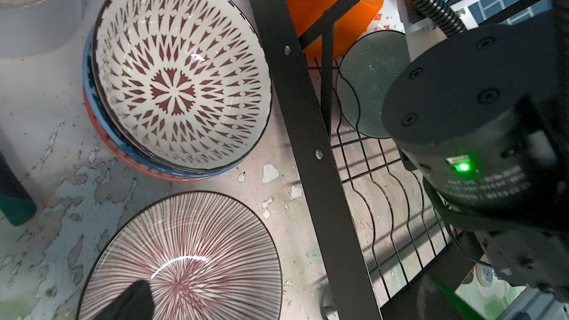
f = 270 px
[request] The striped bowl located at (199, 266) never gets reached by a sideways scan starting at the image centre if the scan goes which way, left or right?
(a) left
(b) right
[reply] b
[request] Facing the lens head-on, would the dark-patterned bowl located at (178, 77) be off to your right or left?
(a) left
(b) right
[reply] b
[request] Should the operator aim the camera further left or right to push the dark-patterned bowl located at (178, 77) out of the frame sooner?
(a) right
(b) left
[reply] a
